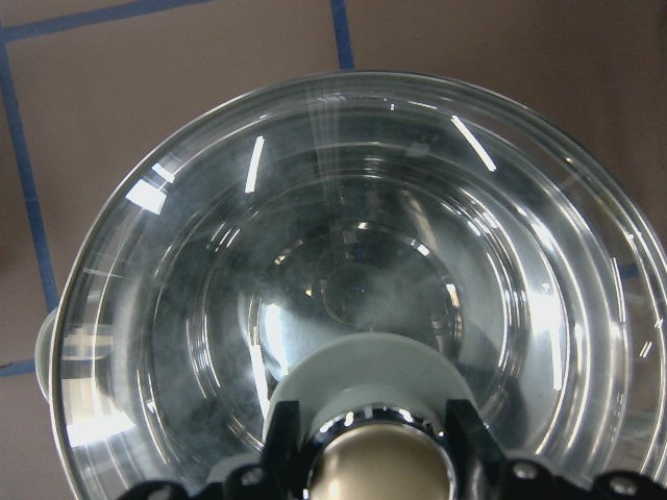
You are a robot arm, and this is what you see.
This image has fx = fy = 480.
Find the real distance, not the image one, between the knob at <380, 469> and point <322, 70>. It's about 27.5 cm.
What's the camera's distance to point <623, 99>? Approximately 32.9 cm.
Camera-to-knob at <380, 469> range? The knob at <380, 469> sits about 13.0 cm away.
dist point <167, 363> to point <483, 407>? Looks like 17.3 cm.
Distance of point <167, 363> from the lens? Around 23.5 cm.
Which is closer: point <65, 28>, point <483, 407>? Point <483, 407> is nearer.
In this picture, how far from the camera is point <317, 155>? Point <317, 155> sits about 23.3 cm away.
